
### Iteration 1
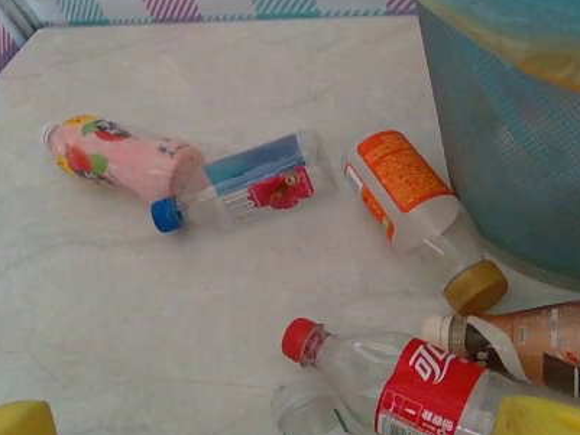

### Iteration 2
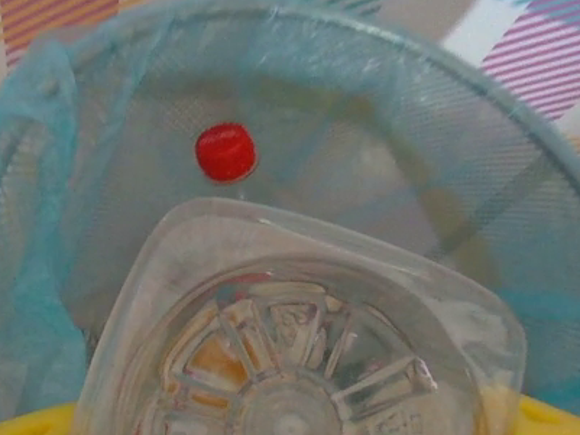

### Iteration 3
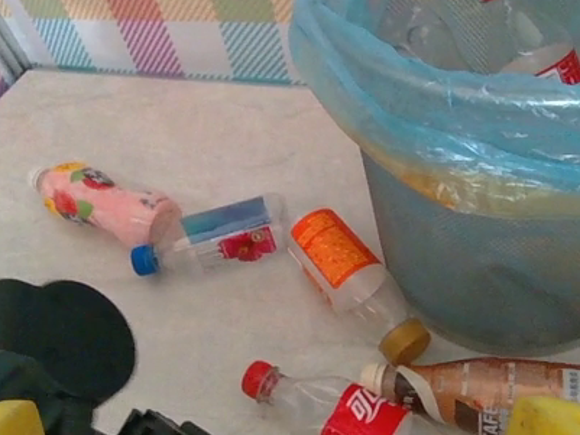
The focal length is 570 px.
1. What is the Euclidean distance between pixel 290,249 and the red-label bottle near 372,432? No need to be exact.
8 inches.
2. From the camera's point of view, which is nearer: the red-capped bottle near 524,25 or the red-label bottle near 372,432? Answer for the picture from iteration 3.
The red-label bottle.
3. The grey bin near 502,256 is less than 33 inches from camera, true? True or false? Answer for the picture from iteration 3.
True.
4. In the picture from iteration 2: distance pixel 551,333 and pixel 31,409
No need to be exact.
9 inches.
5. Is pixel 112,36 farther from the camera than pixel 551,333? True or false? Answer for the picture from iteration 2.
False.
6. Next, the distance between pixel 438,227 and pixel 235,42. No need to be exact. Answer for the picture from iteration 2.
6 inches.
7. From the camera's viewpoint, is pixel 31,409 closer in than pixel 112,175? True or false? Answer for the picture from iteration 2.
True.
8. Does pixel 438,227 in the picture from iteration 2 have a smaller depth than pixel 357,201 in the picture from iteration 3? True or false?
True.
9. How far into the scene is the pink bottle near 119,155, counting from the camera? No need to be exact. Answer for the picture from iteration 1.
21 inches.
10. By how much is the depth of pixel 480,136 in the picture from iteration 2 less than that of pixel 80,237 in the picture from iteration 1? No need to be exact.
11 inches.
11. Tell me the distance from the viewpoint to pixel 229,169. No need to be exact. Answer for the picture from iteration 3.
27 inches.
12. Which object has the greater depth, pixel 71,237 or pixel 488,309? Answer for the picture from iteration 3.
Pixel 71,237.
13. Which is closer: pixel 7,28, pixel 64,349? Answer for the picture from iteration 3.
Pixel 64,349.
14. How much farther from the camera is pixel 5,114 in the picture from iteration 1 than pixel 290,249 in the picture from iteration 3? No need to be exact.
9 inches.
